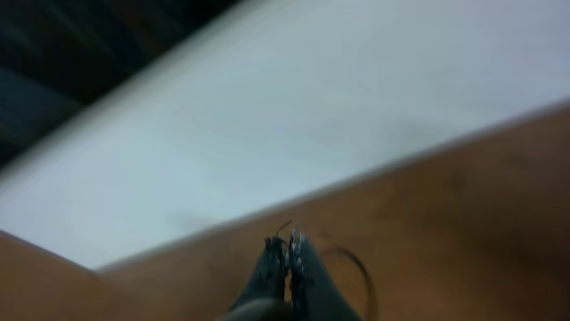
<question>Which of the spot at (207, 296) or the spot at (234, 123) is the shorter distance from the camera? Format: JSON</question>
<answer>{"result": "spot at (234, 123)"}</answer>
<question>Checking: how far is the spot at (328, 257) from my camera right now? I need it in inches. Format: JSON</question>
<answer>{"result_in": 20.4}</answer>
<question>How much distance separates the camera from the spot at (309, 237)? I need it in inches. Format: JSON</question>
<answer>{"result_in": 22.3}</answer>
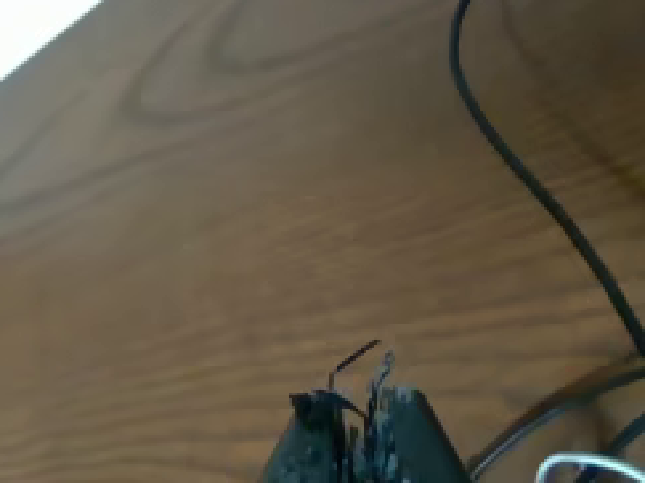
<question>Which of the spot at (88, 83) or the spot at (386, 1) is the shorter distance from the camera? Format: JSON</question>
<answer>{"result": "spot at (386, 1)"}</answer>
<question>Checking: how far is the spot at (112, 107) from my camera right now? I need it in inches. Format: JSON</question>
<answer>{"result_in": 23.6}</answer>
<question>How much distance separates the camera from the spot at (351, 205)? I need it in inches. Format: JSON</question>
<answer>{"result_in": 17.4}</answer>
